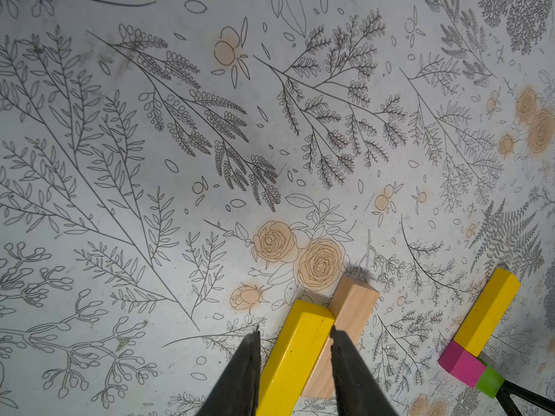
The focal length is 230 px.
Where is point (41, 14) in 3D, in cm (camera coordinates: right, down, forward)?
(-9.6, -7.4, 10.2)

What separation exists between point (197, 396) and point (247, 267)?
0.298ft

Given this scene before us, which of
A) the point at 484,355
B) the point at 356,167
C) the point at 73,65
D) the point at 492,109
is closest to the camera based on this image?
the point at 73,65

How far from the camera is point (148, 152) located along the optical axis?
124 mm

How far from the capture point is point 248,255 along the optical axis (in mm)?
152

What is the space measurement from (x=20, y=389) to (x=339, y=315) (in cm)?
18.3

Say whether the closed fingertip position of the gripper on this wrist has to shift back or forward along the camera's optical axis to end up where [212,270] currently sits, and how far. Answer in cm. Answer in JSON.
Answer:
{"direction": "forward", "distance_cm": 5.2}

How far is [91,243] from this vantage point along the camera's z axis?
125mm

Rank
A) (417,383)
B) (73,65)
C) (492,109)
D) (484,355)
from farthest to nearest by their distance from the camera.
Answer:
(484,355) → (417,383) → (492,109) → (73,65)

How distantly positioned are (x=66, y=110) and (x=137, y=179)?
3.8cm

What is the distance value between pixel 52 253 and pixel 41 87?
71 millimetres

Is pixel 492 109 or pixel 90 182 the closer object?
pixel 90 182

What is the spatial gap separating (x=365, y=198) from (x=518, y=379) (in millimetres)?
409

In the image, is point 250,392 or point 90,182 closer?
point 250,392

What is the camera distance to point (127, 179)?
12.3 cm

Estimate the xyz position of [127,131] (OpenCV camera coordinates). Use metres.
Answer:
(-0.072, -0.035, 0.119)

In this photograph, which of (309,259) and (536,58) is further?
(536,58)

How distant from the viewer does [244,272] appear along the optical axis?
153mm

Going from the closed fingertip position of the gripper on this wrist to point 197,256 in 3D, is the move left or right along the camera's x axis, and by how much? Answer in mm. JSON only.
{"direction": "left", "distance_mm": 53}

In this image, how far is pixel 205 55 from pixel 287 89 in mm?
45

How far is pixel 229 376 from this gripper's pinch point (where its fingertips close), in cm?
3.2

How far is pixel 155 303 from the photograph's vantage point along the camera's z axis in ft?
0.46

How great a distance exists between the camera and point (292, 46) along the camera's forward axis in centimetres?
13.3

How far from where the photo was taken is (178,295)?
0.14 metres

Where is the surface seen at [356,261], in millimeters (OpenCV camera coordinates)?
(63, 40, 181)

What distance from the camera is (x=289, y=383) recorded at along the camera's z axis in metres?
0.17

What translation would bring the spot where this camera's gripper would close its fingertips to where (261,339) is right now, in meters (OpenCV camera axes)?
(-0.017, 0.037, 0.073)
